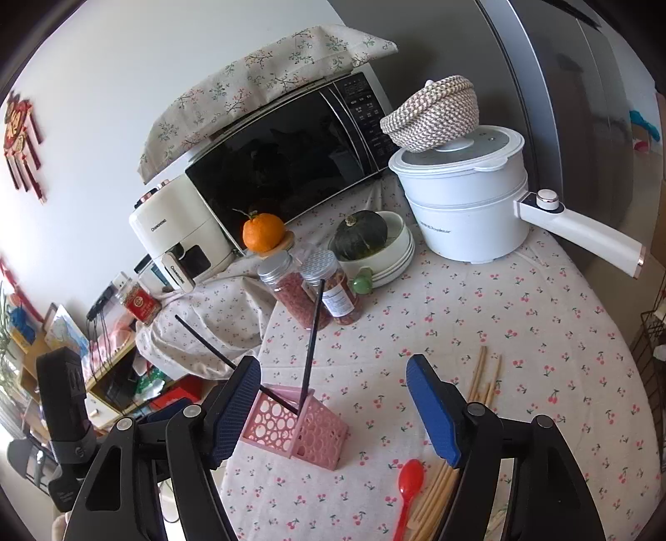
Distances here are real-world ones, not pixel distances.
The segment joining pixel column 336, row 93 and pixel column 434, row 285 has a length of 436 mm.
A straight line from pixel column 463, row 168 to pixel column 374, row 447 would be 354 mm long.
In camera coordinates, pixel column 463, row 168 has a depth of 262 mm.
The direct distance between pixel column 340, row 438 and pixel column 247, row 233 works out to 375 mm.
